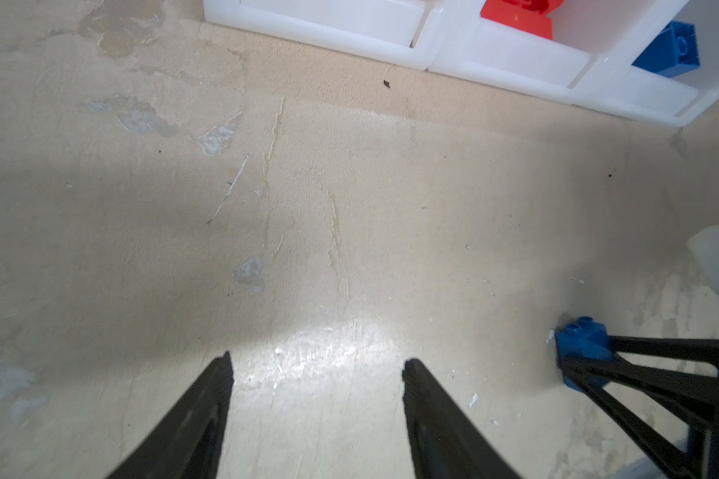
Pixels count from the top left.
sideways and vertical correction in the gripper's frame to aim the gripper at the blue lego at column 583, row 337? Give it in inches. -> right: 7.2; down: 3.1
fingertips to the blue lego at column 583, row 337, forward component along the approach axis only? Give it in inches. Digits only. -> 3.3
